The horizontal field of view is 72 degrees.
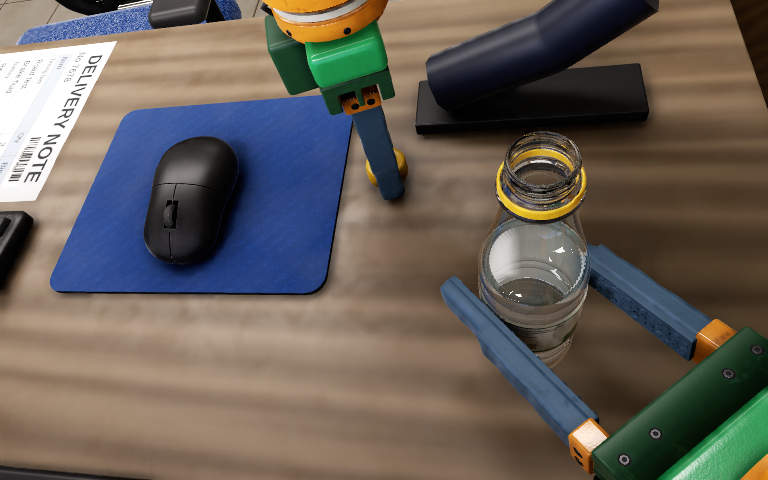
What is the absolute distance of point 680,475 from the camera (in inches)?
7.13

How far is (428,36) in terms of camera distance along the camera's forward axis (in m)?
0.48

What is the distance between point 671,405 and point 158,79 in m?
0.52

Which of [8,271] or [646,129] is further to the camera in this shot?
[8,271]

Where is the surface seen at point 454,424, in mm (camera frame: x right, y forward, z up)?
(41, 308, -107)

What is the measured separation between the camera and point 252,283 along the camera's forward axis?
1.249 ft

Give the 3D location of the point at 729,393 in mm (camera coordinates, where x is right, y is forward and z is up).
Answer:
(126, 194, -56)

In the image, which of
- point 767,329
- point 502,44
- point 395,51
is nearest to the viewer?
point 767,329

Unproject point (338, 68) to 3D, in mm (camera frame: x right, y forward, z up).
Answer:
(-23, 272, 88)

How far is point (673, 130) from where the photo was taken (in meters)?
0.38

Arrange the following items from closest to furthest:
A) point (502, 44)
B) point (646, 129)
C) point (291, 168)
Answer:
1. point (502, 44)
2. point (646, 129)
3. point (291, 168)

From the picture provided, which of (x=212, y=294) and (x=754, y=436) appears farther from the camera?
(x=212, y=294)

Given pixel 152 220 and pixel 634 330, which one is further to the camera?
pixel 152 220

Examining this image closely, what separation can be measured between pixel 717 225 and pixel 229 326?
1.080 ft

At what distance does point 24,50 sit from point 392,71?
1.464 ft

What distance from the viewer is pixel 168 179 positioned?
39.8 cm

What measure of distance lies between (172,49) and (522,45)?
37.5 cm

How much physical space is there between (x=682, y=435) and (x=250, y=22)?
0.52 m

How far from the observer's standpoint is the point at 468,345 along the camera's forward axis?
330 mm

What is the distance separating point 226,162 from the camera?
411mm

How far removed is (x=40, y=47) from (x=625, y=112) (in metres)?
0.62

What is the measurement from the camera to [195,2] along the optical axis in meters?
0.77

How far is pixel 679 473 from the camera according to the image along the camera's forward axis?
182mm
